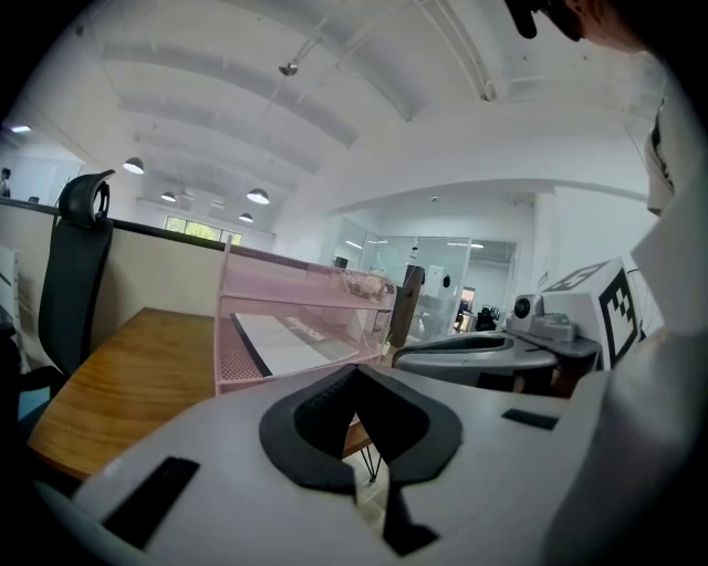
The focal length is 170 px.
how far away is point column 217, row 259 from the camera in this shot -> ~51.8 centimetres
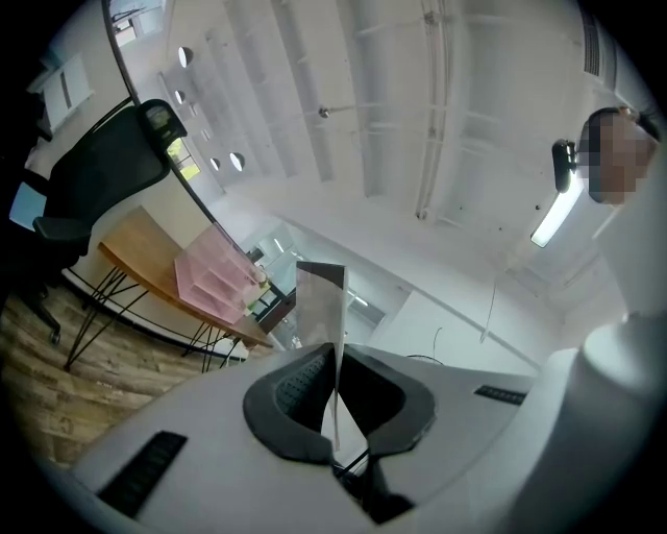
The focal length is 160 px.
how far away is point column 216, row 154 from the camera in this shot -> ~414.0 centimetres
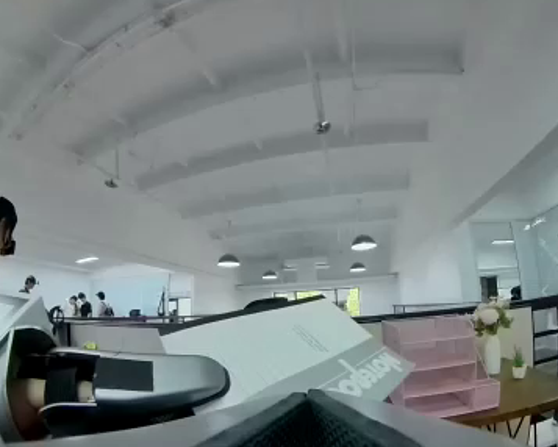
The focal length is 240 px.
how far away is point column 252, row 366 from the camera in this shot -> ~14.5 centimetres
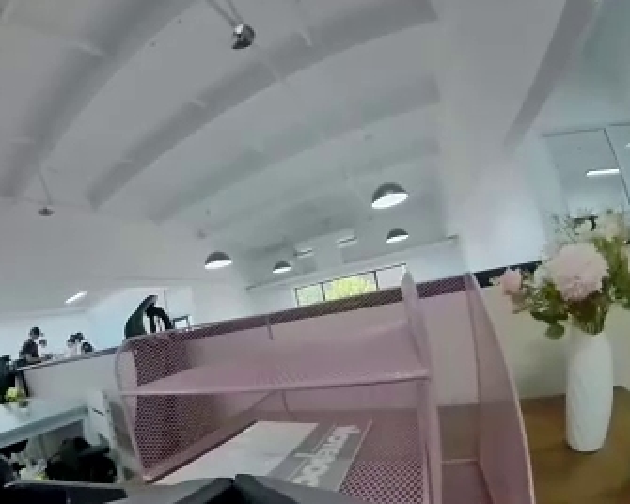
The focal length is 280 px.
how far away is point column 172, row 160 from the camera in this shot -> ~393.0 centimetres
